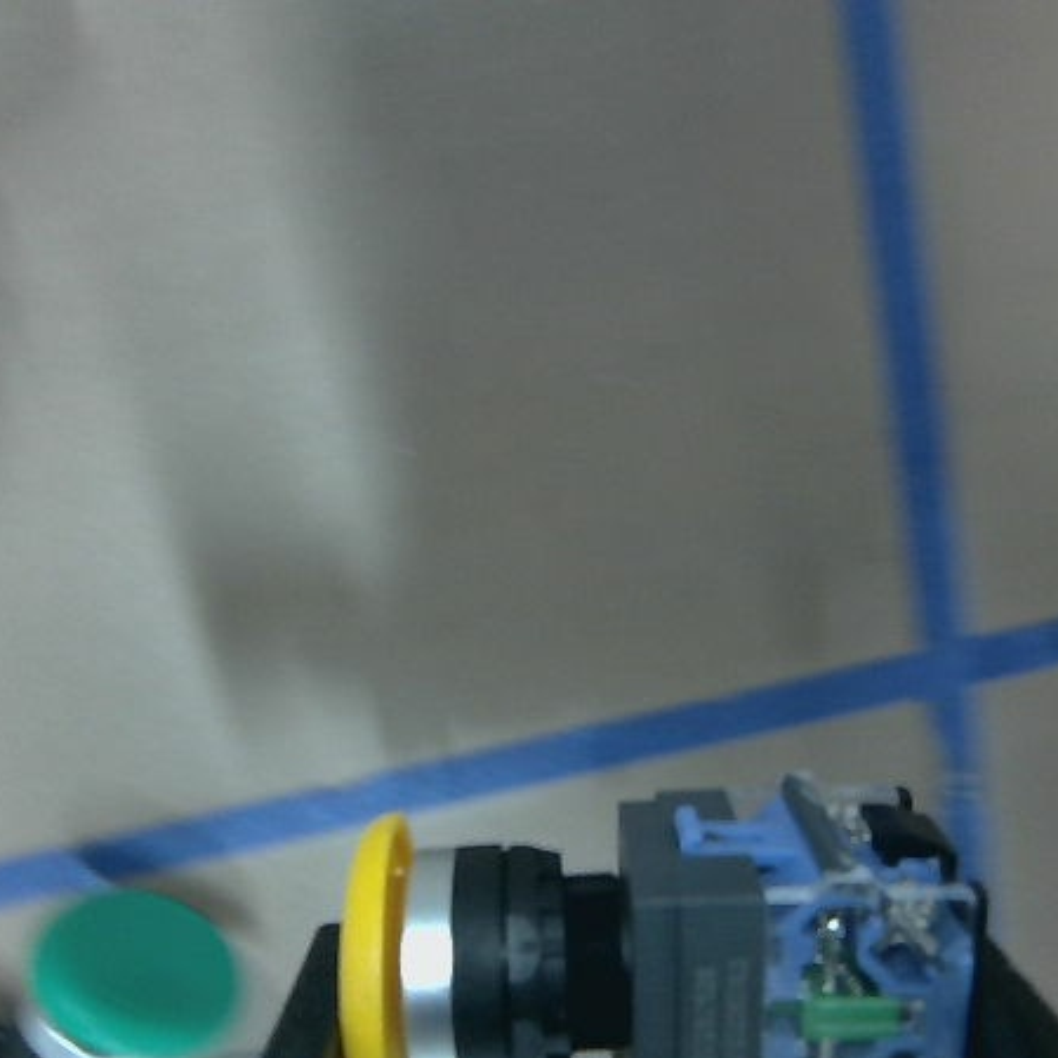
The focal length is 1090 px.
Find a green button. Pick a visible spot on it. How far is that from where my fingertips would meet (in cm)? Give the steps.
Where the fingertips would meet: at (640, 962), depth: about 16.0 cm
Green button: at (133, 971), depth: about 19.0 cm
Ahead = object depth - fingertip depth = 19.0 - 16.0 = 3.0 cm
Right of the fingertips: about -8.6 cm
Down from the fingertips: about 1.3 cm
Distance = sqrt(ahead^2 + right^2 + down^2) = sqrt(3.0^2 + (-8.6)^2 + 1.3^2) = 9.2 cm
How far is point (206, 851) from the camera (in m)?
0.212
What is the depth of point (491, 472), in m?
0.200
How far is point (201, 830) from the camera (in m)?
0.211
